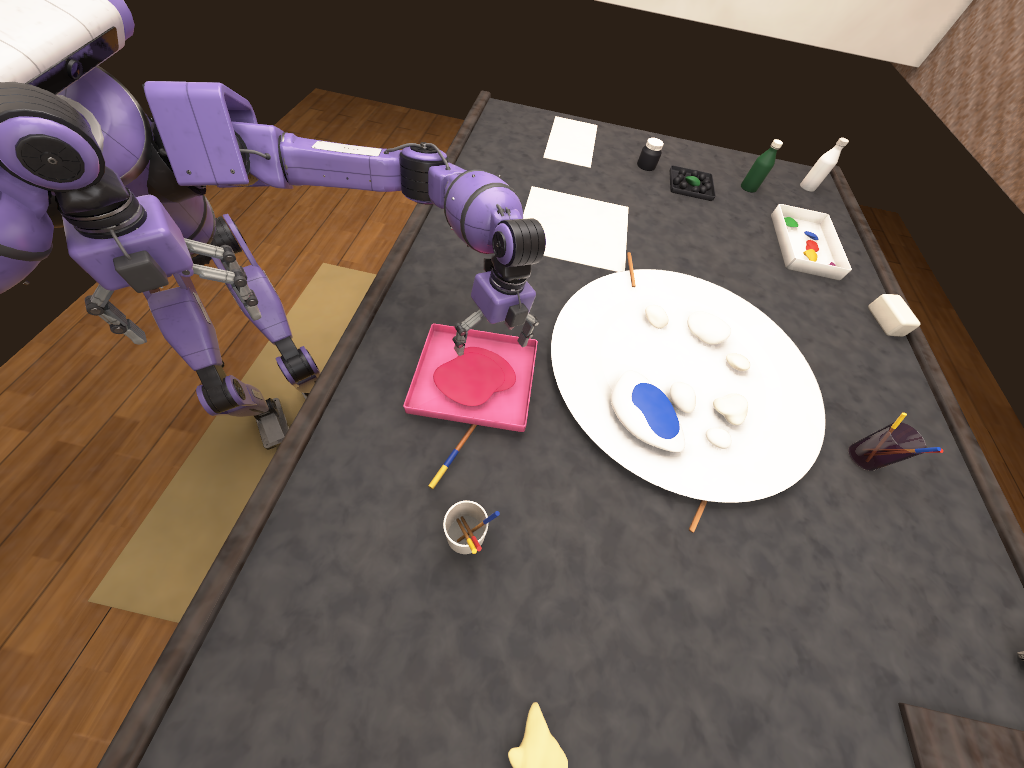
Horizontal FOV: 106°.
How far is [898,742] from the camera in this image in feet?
2.051

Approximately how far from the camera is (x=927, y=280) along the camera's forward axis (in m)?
2.554

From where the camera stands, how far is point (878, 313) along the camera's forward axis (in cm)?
115.1

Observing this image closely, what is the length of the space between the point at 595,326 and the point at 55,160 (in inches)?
35.87

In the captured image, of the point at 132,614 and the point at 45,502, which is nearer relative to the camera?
the point at 132,614

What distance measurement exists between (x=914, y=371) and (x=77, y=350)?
118.17 inches

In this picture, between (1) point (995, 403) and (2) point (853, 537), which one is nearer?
(2) point (853, 537)

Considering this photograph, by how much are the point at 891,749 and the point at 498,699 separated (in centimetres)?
63.2

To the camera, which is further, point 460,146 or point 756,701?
point 460,146

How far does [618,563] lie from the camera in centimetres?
72.4

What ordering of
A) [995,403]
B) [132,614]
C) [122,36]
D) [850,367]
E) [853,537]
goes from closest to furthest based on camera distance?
[122,36] < [853,537] < [850,367] < [132,614] < [995,403]

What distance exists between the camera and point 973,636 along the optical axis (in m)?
0.722

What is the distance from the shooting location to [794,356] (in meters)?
1.022

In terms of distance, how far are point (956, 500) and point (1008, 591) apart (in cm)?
18.0

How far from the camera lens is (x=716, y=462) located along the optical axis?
0.837 meters

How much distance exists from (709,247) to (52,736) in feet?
7.687

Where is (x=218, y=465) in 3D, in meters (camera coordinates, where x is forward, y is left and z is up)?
(1.454, 1.097, -0.305)

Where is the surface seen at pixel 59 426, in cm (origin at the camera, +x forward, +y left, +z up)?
(147.3, 171.2, -16.1)

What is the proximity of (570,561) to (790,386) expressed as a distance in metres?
0.714

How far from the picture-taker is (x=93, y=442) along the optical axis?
1.455 metres

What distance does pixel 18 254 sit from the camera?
0.359 meters

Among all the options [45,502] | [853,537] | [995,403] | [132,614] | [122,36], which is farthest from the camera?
[995,403]

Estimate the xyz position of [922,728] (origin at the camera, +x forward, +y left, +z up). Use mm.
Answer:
(625, -660, -553)
